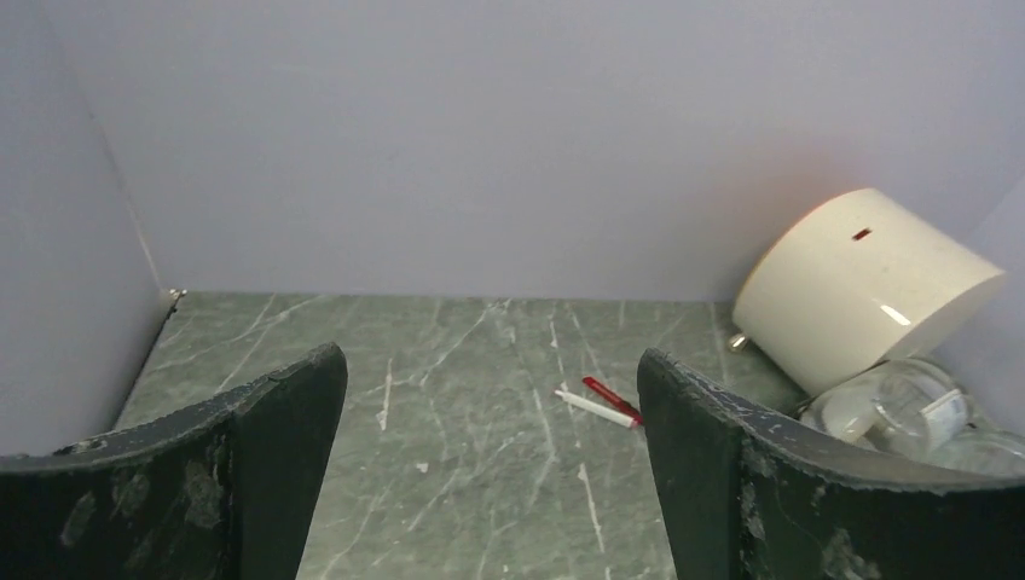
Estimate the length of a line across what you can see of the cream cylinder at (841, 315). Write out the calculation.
True size ≈ 23.2 cm
Edges: (787, 373), (927, 223)
Apparent size = √((927 − 787)² + (373 − 223)²) = 205 px
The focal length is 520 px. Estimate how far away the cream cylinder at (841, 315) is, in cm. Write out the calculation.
Distance = focal length × true size / apparent size = 520 × 23.2 / 205 = 58.8 cm
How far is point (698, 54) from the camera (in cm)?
57.7
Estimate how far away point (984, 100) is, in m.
0.649
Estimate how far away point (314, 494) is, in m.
0.125
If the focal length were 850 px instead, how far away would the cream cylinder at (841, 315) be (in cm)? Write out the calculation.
Distance = focal length × true size / apparent size = 850 × 23.2 / 205 = 96.2 cm
